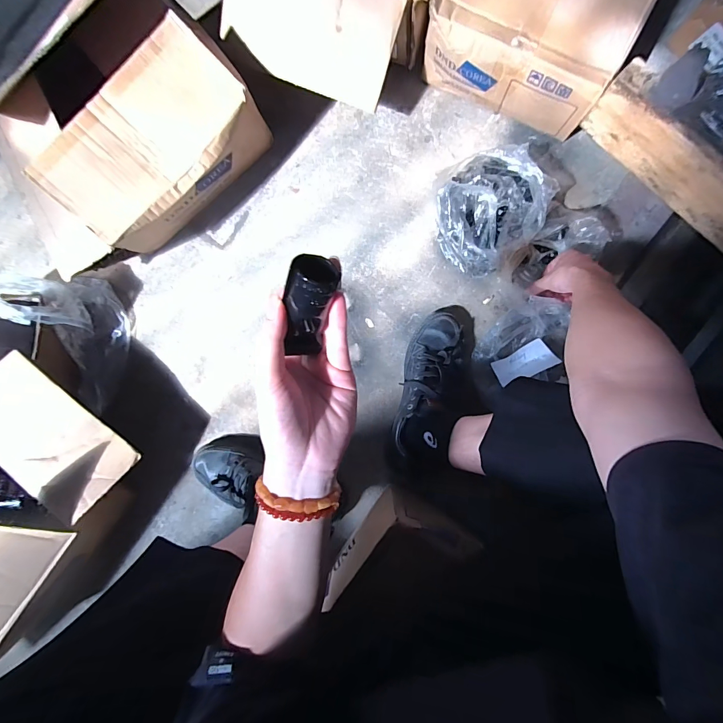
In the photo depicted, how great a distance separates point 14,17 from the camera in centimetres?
75.5

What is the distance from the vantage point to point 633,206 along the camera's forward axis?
611mm

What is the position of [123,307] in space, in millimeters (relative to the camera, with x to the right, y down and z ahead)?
(-435, -99, 678)

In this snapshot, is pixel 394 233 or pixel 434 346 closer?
pixel 434 346

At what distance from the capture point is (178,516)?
2.226 ft

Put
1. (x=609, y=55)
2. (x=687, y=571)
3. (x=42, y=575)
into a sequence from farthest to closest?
(x=42, y=575) > (x=609, y=55) > (x=687, y=571)

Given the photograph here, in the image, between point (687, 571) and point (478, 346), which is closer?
point (687, 571)

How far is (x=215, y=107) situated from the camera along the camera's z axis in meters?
0.539

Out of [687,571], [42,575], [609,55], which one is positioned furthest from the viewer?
[42,575]

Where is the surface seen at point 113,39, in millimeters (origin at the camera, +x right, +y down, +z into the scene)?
(-374, -487, 558)

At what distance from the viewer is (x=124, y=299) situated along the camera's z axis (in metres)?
0.678

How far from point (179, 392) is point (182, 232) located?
292 mm

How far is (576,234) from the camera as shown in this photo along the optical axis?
561mm

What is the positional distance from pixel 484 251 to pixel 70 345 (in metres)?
0.702

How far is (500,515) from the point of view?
1.674 feet

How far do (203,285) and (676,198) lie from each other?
0.755 meters

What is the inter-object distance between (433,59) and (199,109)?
1.242ft

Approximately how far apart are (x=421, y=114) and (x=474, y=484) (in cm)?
64.4

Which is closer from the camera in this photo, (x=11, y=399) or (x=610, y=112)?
(x=610, y=112)

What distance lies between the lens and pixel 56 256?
60.9cm

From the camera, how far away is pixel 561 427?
347 millimetres

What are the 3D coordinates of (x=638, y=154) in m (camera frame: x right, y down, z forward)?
(0.393, -0.292, 0.513)
